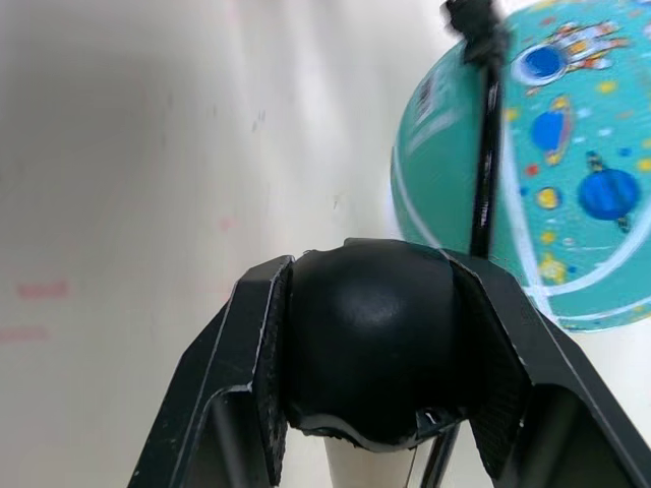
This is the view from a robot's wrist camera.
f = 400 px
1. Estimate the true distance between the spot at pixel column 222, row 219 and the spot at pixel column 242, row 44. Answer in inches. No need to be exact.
5 in
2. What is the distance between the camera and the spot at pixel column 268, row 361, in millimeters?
65 mm
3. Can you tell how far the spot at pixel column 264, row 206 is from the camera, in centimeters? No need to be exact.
24 cm
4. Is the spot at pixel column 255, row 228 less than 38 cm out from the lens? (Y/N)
Y
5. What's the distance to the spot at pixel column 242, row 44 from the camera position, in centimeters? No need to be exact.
27 cm
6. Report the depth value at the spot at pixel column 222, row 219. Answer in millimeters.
233 mm
